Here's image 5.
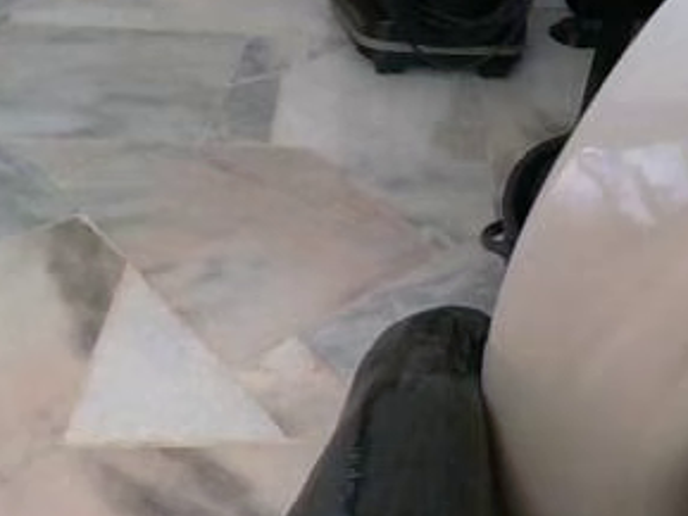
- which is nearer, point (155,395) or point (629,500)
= point (629,500)
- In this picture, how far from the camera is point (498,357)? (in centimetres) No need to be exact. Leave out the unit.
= 7
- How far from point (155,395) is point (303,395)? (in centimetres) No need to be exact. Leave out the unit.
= 14
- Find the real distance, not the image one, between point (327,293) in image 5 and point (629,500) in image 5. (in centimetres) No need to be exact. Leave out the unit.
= 101
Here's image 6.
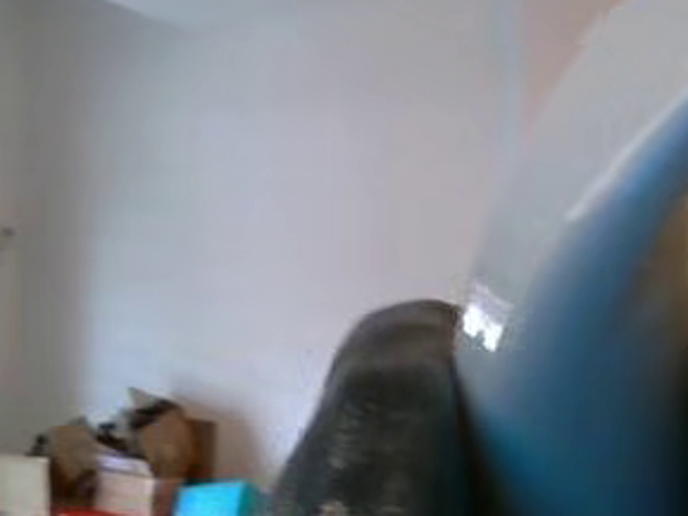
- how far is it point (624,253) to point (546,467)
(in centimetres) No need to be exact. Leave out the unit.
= 2
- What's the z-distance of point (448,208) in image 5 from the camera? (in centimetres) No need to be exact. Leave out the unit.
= 120
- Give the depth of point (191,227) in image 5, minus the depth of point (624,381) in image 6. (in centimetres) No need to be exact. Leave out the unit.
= 108
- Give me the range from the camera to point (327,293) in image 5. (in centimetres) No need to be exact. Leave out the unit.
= 107
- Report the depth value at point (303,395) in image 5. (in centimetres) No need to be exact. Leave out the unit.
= 96
